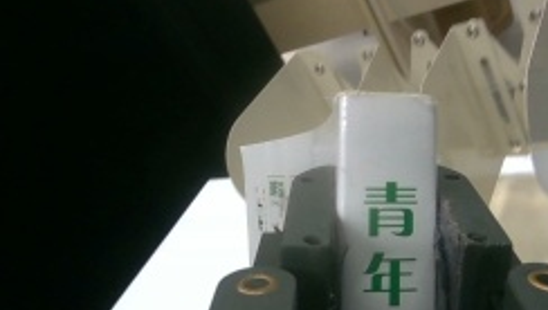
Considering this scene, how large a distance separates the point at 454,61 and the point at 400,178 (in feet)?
0.949

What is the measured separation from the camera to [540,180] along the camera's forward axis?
250mm

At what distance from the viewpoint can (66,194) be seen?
140.9 cm

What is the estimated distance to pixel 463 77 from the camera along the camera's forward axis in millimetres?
356

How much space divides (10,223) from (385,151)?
1399mm

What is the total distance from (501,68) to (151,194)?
1.391 metres

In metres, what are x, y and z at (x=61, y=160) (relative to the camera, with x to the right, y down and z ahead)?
(-0.573, 0.017, 1.411)

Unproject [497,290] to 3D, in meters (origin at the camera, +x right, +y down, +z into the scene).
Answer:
(0.035, 0.022, 0.073)

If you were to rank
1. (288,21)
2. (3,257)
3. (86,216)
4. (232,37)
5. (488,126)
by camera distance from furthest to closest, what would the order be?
(288,21) > (232,37) > (86,216) > (3,257) > (488,126)

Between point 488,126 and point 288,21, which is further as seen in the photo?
point 288,21

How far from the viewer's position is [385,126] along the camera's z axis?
89 mm

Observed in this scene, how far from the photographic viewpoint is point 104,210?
58.58 inches

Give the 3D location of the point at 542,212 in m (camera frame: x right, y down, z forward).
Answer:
(0.214, 0.046, 0.365)

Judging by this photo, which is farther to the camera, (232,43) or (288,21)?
(288,21)

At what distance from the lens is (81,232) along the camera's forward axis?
4.702ft

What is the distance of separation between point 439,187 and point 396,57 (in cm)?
176.0

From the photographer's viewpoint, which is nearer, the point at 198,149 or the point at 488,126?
the point at 488,126

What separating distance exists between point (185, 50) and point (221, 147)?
402mm

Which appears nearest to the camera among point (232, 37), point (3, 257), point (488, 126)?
point (488, 126)

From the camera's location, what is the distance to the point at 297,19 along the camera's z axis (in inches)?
73.01

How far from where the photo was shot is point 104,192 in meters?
1.494

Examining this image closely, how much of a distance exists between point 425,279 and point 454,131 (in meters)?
0.297

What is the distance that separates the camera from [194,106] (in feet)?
5.778
